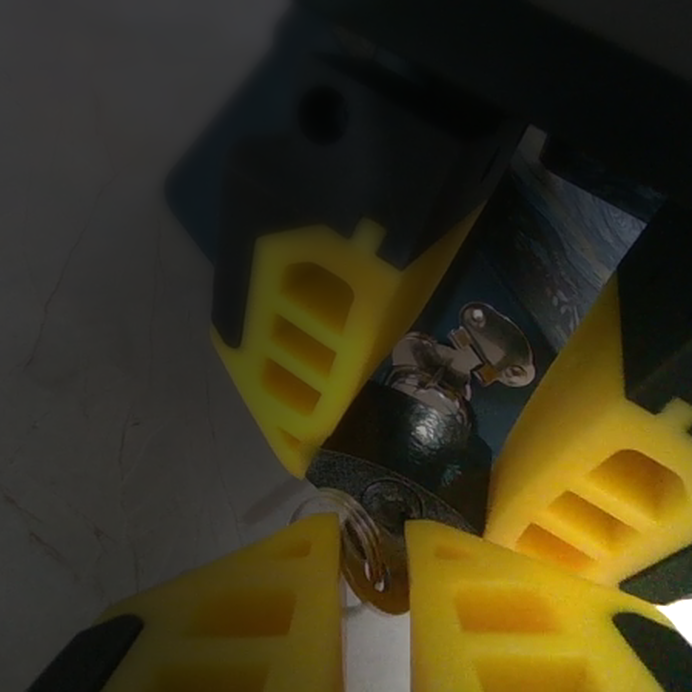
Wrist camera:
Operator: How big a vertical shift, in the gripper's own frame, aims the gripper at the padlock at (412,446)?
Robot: Up: 1.2 centimeters.
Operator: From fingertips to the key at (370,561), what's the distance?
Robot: 0.3 centimeters.
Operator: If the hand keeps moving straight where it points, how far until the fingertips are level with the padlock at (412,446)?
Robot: 1.0 centimeters.
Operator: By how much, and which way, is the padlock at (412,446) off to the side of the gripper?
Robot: Right: 0.6 centimeters.
